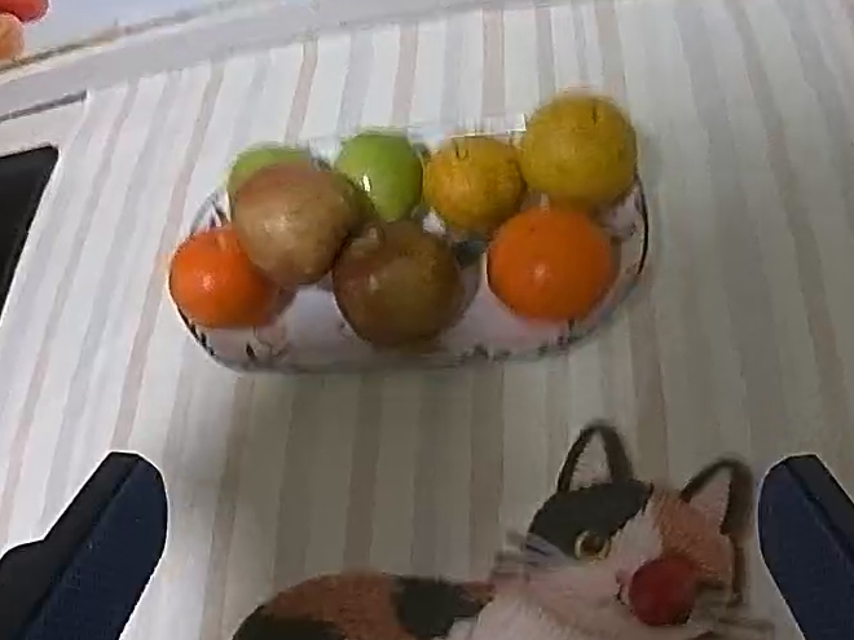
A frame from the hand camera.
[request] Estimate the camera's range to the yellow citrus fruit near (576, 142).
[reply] Measured from the camera, the yellow citrus fruit near (576, 142) is 15.7 in away.
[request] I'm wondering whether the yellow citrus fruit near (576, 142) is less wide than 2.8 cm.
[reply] Nope.
